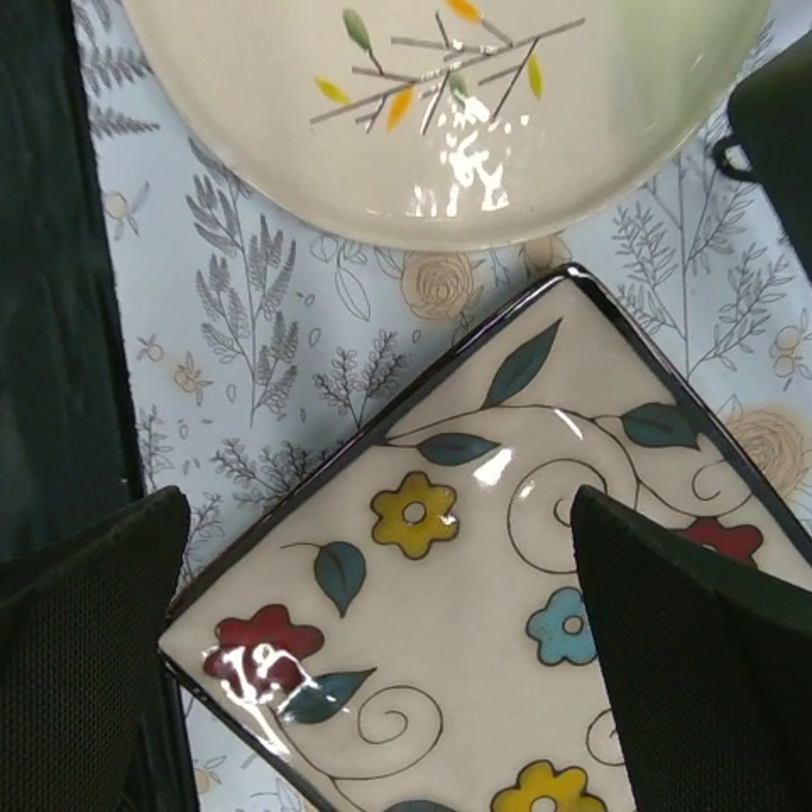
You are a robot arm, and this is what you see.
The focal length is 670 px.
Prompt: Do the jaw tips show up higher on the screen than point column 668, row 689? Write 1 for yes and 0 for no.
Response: 1

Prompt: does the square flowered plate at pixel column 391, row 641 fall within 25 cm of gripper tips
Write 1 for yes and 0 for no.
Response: 1

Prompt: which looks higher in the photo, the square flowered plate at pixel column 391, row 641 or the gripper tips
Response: the gripper tips

